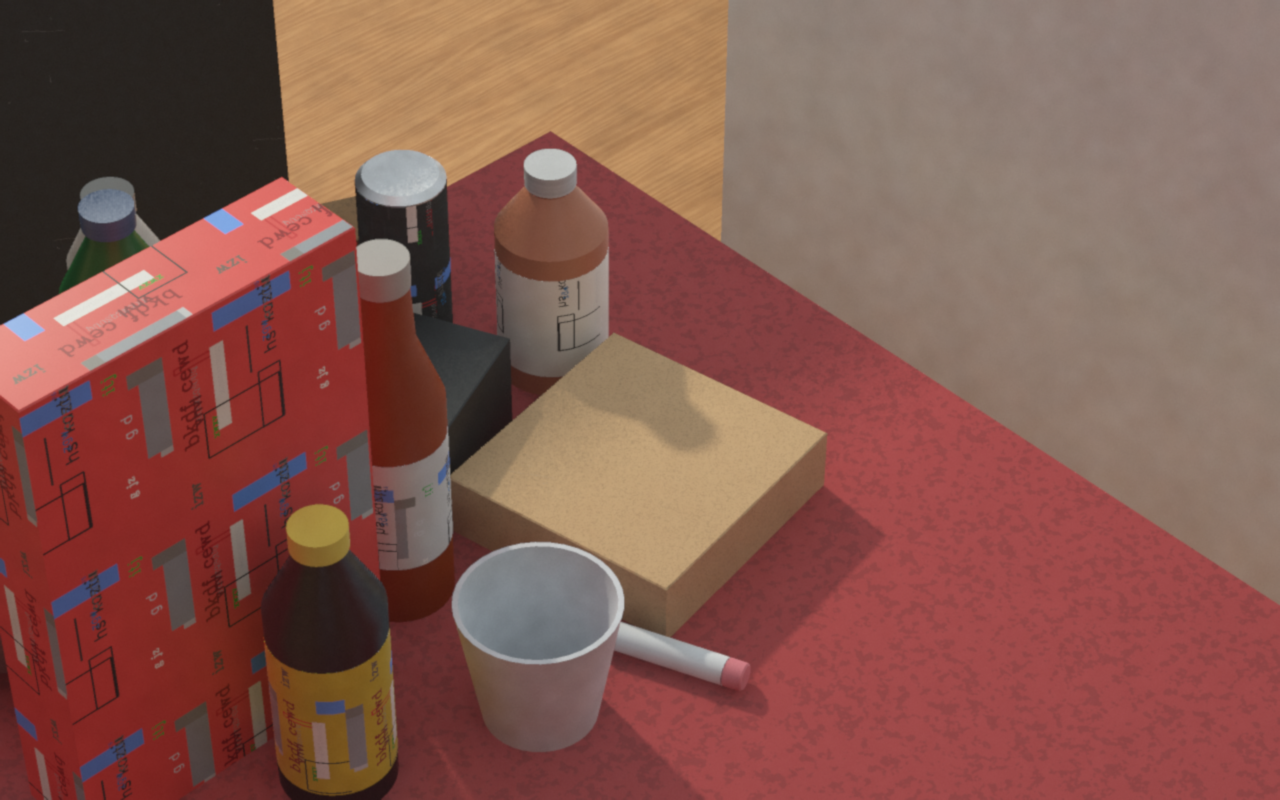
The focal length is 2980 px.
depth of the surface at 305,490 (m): 1.49
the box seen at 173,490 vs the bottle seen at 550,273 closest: box
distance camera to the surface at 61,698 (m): 1.44
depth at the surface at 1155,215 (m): 1.84
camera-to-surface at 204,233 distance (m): 1.41
